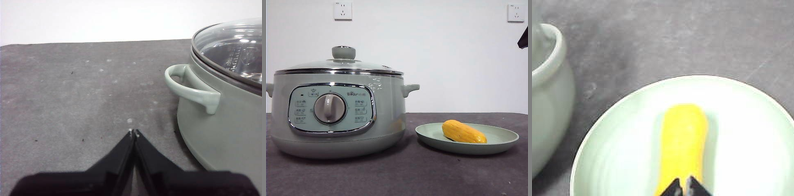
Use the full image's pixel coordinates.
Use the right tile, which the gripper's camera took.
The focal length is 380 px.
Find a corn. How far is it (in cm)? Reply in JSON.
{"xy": [682, 144], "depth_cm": 31.5}
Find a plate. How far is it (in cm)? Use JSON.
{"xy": [762, 157], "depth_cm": 33.4}
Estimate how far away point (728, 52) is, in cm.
43.3
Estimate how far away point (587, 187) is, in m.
0.329
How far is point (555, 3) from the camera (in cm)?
54.7
